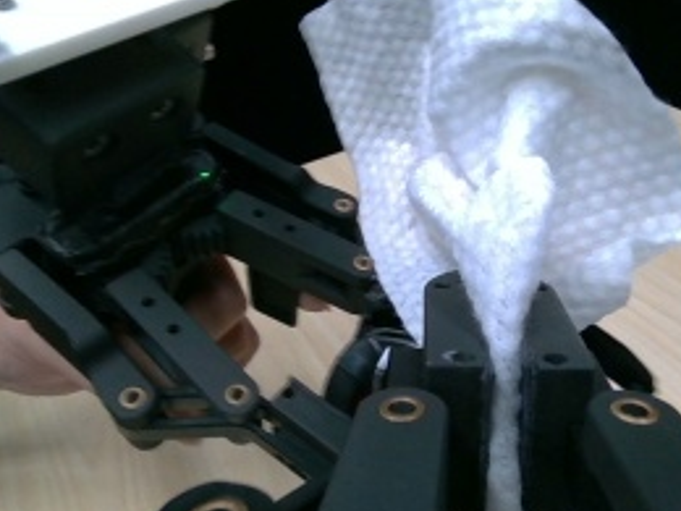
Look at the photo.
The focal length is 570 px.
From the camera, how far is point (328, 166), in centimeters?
Approximately 50.4 cm.
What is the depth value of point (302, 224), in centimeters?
16.9 cm, roughly.
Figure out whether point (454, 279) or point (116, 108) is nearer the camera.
Should be point (454, 279).
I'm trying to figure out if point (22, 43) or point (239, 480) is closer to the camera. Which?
Point (22, 43) is the nearer one.
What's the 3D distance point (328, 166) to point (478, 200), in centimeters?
That's roughly 41.4 cm.
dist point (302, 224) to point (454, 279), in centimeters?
approx 7.2 cm
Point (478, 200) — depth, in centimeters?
Roughly 9.6 cm from the viewpoint.
